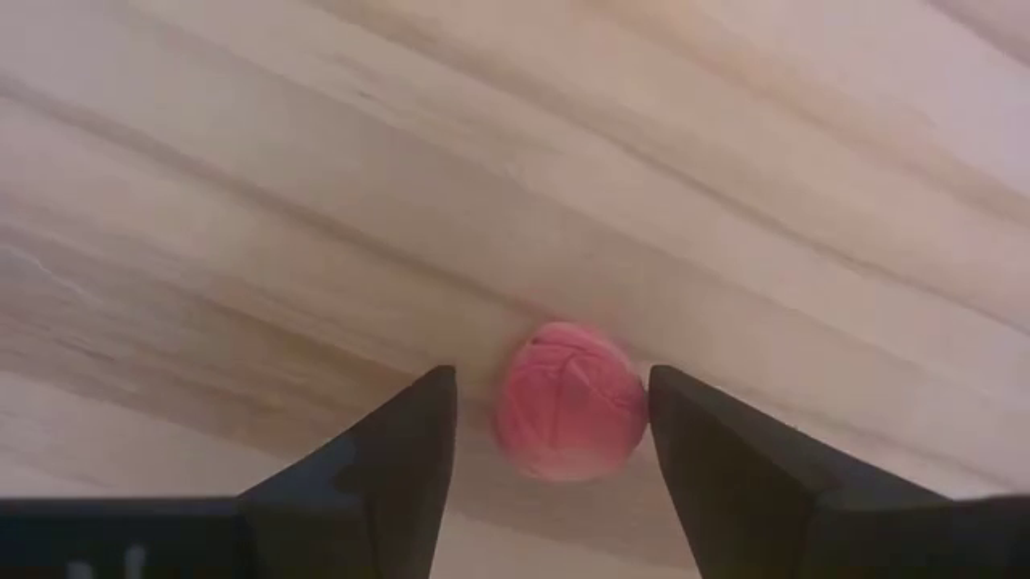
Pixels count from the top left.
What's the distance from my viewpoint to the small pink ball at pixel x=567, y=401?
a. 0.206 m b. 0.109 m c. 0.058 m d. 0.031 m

b. 0.109 m

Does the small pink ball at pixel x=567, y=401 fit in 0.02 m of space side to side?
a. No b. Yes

a. No

